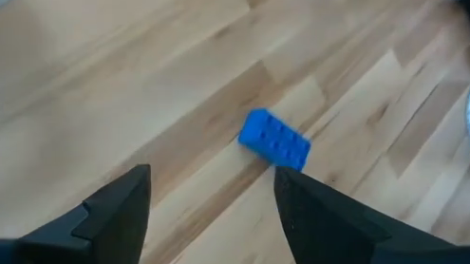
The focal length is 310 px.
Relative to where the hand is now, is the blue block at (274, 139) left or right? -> right
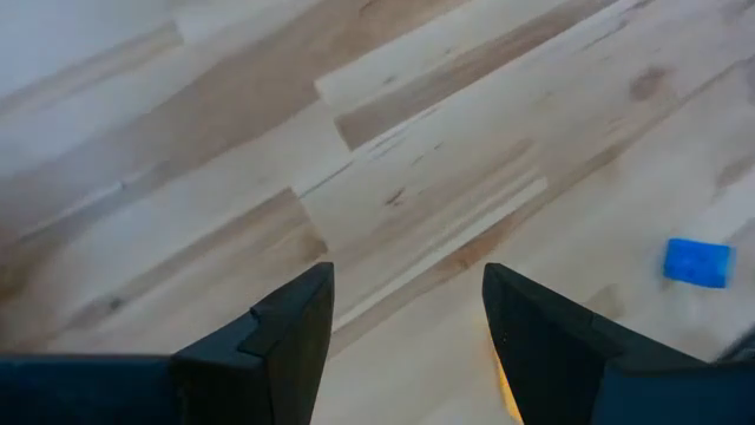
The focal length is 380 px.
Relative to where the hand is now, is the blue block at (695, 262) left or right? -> right
